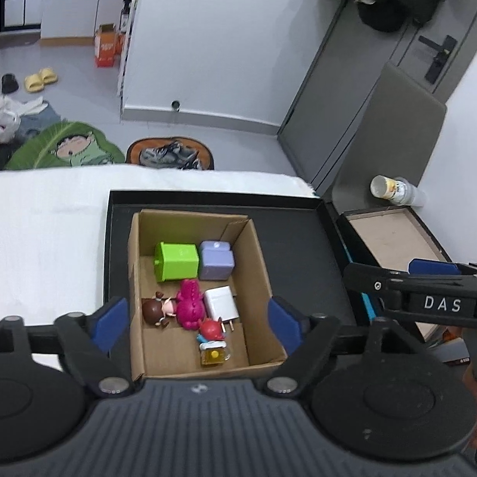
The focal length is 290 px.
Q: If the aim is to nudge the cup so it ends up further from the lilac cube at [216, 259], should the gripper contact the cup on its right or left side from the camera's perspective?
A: left
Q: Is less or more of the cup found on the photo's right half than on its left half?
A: more
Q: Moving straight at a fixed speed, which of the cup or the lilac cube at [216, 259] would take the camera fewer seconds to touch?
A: the lilac cube
